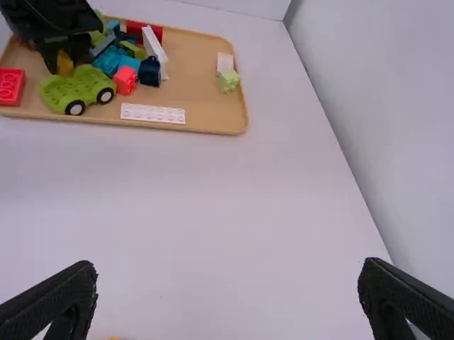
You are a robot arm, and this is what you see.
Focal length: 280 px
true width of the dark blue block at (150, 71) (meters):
0.035
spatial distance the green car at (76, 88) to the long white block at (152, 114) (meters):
0.110
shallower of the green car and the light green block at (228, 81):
green car
